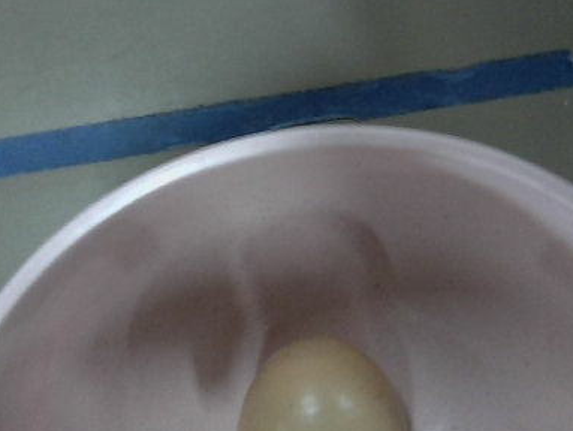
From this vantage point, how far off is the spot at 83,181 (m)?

0.185 m.

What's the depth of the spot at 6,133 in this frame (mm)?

182 mm.

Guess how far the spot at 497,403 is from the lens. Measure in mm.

177 mm.

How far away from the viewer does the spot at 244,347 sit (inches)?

7.2 in.

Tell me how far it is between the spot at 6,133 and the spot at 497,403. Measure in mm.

145 mm.

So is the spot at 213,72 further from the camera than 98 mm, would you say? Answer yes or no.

Yes.

